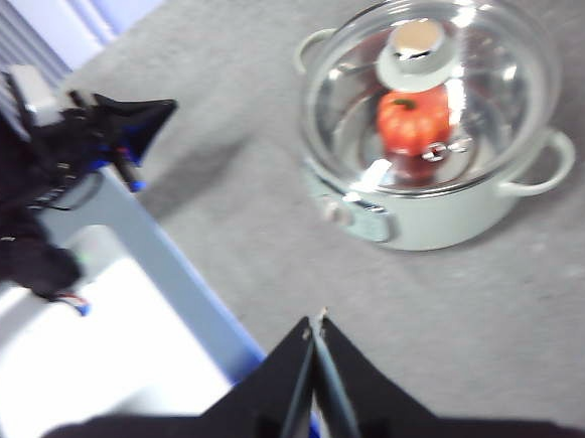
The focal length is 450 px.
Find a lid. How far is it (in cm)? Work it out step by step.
Position in the image: (411, 103)
Endpoints: (304, 97), (556, 97)
Size in pixels = 556 - 304 = 252 px
Physical size ≈ 23.6 cm
Depth = focal length × physical size / size in pixels = 450 × 23.6 / 252 = 42.1 cm
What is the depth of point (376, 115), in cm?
55.2
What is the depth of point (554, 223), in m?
0.498
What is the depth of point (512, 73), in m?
0.460
